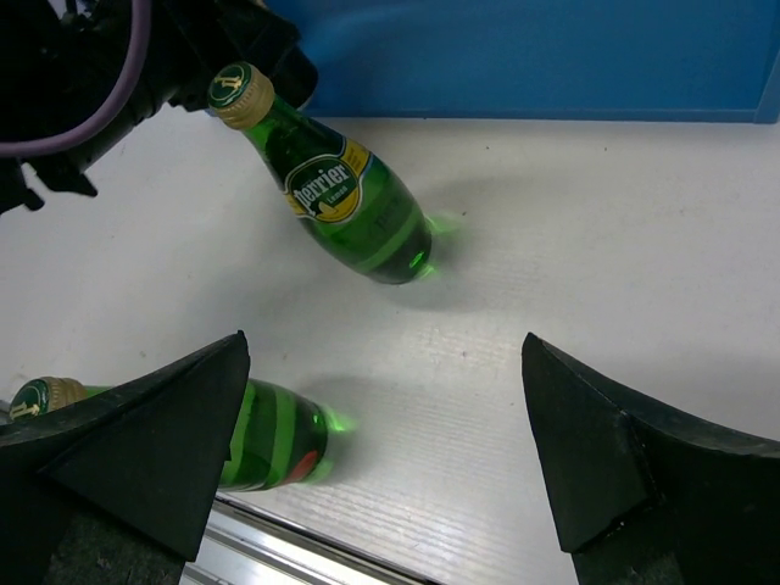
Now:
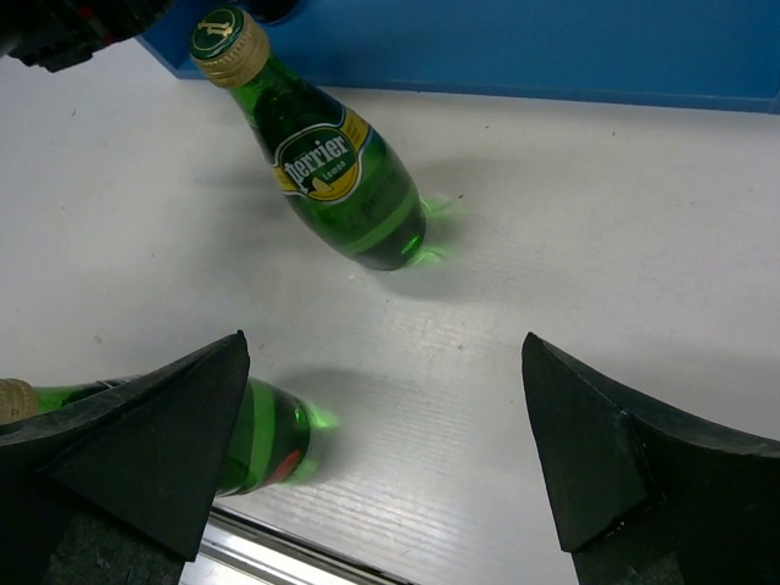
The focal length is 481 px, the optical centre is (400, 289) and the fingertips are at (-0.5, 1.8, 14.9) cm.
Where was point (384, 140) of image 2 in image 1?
[386, 165]
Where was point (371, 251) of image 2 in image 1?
[380, 267]
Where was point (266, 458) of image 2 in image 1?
[286, 459]
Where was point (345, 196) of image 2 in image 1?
[349, 217]
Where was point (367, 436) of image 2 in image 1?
[379, 438]
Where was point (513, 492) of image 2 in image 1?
[519, 492]
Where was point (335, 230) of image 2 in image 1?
[345, 249]
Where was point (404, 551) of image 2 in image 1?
[413, 545]
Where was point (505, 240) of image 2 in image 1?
[505, 253]
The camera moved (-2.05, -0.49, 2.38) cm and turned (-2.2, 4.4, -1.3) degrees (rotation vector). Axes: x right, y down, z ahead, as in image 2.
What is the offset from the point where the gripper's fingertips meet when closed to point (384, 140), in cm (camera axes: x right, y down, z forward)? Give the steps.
In image 1: (386, 165)
Lens distortion: small
Without the rotation = (386, 165) rotated by (2.2, -4.4, 1.3) degrees = (352, 144)
Disparity in x = 352 − 384 = -32 px
Pixels from centre = 352 − 400 = -48 px
Depth = (focal length × move right − pixels from centre × move ahead) ÷ disparity = (481 × (-2.05) − (-48) × 2.38) ÷ (-32) = (-986.05 − (-114.24)) ÷ (-32) = -871.81 ÷ (-32) = 27.2 cm
Right of the camera = (x − centre x) × depth ÷ focal length = (384 − 400) × 27.2 ÷ 481 = -0.9 cm
Down from the camera = (y − centre y) × depth ÷ focal length = (140 − 289) × 27.2 ÷ 481 = -8.4 cm
From the fingertips = (right, down, depth) − fingertips = (-0.9, -8.4, 27.2) − (-0.5, 1.8, 14.9) = (-0.4, -10.2, 12.3) cm
Between the fingers? no
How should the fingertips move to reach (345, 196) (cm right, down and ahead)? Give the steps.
In image 1: (349, 217)
Lens distortion: small
Without the rotation = (349, 217) rotated by (2.2, -4.4, 1.3) degrees = (313, 195)
Disparity in x = 313 − 345 = -32 px
Pixels from centre = 313 − 400 = -87 px
Depth = (focal length × move right − pixels from centre × move ahead) ÷ disparity = (481 × (-2.05) − (-87) × 2.38) ÷ (-32) = (-986.05 − (-207.06)) ÷ (-32) = -778.99 ÷ (-32) = 24.3 cm
Right of the camera = (x − centre x) × depth ÷ focal length = (345 − 400) × 24.3 ÷ 481 = -2.8 cm
Down from the camera = (y − centre y) × depth ÷ focal length = (196 − 289) × 24.3 ÷ 481 = -4.7 cm
From the fingertips = (right, down, depth) − fingertips = (-2.8, -4.7, 24.3) − (-0.5, 1.8, 14.9) = (-2.3, -6.5, 9.4) cm
Between the fingers? no
